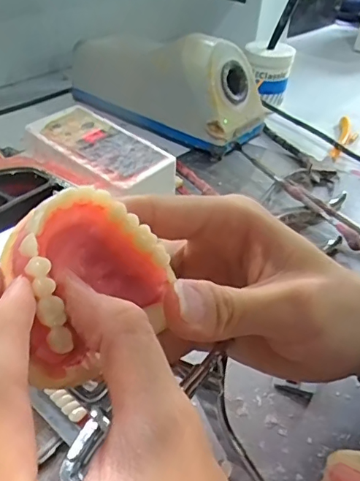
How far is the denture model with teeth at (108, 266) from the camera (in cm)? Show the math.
Opposite edges: (81, 186), (81, 384)
Physical size ≈ 6.6 cm
Size in pixels = 384 − 186 = 198 px
Focal length ≈ 490 px
Distance from the camera = focal length × physical size ÷ size in pixels = 490 × 6.6 ÷ 198 = 16.3 cm
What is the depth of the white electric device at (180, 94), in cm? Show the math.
Opposite edges: (73, 55), (265, 114)
Physical size ≈ 21.4 cm
Size in pixels = √((265 − 73)² + (114 − 55)²) = 201 px
Distance from the camera = focal length × physical size ÷ size in pixels = 490 × 21.4 ÷ 201 = 52.2 cm
